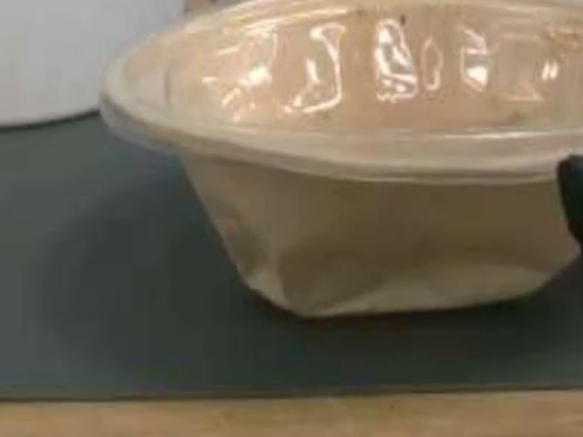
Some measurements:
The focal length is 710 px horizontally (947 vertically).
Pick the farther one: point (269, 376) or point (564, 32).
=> Point (564, 32)
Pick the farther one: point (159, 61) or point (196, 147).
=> Point (159, 61)
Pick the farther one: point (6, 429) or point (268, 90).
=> Point (268, 90)
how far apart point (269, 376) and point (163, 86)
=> ~8.4cm
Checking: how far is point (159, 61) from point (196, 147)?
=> ~7.4cm
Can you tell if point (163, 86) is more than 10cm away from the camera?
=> Yes
